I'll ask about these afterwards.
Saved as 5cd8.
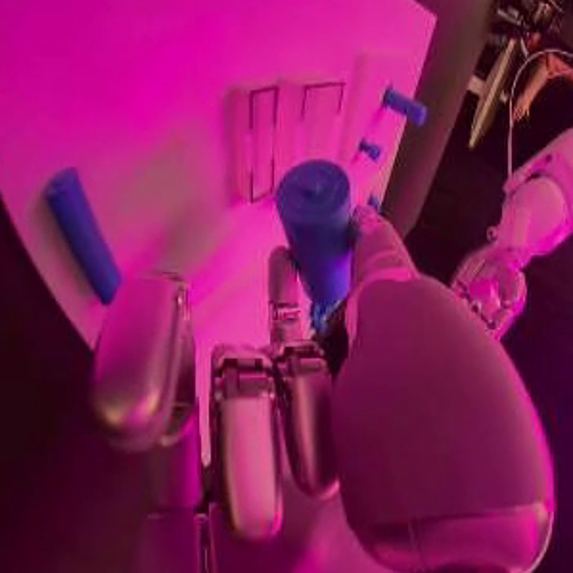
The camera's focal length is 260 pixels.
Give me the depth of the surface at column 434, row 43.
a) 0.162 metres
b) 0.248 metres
b)
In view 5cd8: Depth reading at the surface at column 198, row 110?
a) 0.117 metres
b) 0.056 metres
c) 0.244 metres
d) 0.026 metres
a)
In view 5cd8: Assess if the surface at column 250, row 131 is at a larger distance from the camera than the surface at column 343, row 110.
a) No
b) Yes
a)
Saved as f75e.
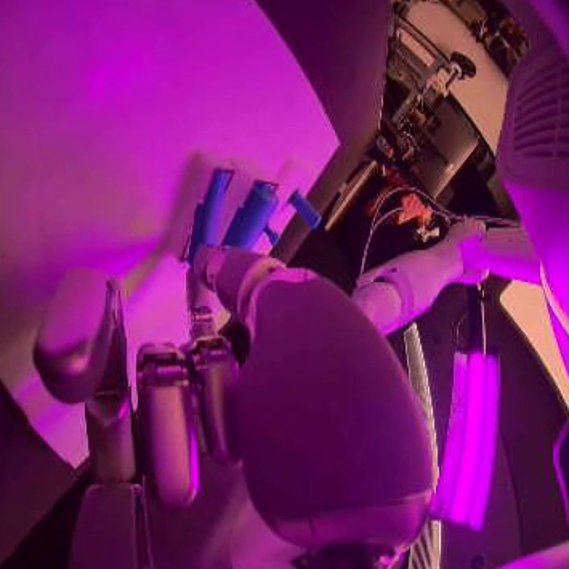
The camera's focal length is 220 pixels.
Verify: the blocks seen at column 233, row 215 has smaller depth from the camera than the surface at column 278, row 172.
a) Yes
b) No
a)
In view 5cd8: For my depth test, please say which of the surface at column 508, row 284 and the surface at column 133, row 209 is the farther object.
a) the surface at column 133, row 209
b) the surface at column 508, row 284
b)
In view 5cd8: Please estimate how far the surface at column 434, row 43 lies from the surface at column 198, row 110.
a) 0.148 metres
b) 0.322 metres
b)
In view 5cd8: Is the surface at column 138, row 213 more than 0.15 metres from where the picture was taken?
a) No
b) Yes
a)
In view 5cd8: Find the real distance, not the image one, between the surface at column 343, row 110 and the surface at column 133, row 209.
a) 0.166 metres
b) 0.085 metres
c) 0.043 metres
a)
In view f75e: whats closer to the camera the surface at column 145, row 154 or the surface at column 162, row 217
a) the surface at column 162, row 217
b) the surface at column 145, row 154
b)
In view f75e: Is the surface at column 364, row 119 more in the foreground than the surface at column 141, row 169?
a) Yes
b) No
b)
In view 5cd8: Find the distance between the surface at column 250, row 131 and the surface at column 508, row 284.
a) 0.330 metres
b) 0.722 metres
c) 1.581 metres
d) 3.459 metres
a)
